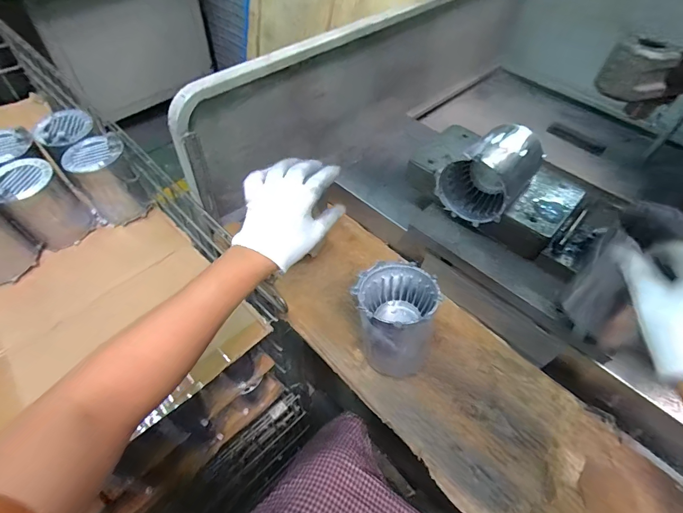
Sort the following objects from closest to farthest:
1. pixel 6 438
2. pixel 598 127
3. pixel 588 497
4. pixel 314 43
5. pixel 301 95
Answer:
pixel 6 438
pixel 588 497
pixel 314 43
pixel 301 95
pixel 598 127

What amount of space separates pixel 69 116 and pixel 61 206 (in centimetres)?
17.3

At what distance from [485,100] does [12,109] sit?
3.934 feet

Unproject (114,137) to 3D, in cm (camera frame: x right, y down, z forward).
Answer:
(-34.3, -18.0, 57.0)

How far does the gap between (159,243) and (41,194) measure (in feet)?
0.539

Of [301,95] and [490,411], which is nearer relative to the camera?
[490,411]

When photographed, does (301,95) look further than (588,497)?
Yes

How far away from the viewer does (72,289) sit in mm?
555

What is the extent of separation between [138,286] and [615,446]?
2.238ft

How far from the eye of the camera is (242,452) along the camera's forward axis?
76.5cm

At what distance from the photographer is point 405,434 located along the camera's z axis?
0.444 metres

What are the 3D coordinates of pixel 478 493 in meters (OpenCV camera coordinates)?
(0.149, 0.257, 0.410)

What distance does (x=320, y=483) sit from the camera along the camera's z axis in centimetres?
56.2

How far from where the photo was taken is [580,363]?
516 millimetres

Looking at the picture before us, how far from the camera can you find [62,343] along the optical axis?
0.538 m

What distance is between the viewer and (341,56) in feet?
2.002

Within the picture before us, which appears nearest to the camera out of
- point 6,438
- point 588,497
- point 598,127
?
point 6,438

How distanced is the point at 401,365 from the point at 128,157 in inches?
20.35

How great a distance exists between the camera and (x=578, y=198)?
1.659 ft

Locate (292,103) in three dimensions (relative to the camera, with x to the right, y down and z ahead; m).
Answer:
(-0.080, -0.250, 0.614)

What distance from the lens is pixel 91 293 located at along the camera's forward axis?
56.0 centimetres

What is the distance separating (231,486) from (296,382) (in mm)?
415
